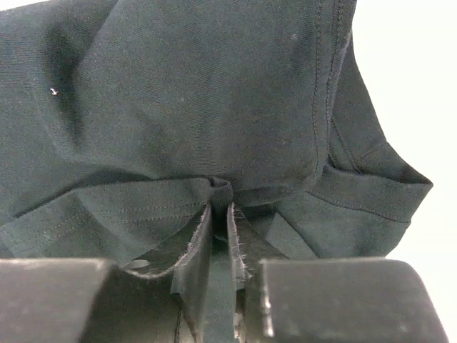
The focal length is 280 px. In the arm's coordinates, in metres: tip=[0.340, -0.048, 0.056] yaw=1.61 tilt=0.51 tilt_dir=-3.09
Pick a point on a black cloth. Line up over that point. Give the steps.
Black cloth: at (148, 111)
Spot straight below the gripper: (220, 209)
Error right in the picture ≈ -0.033 m
Error up in the picture ≈ 0.051 m
Picture right, in the arm's axes = (cos(yaw), sin(yaw)) = (cos(1.61), sin(1.61)) = (-0.039, 0.999)
Picture up, in the arm's axes = (-sin(yaw), cos(yaw)) = (-0.999, -0.039)
Move = error right * picture right + error up * picture up = -0.033 * (-0.039, 0.999) + 0.051 * (-0.999, -0.039) = (-0.050, -0.035) m
Goal = tip + move = (0.340, -0.048) + (-0.050, -0.035) = (0.290, -0.083) m
Distance to move = sqrt((-0.050)^2 + (-0.035)^2) = 0.061 m
Already lined up (within 0.02 m)? 0.061 >= 0.02, so no
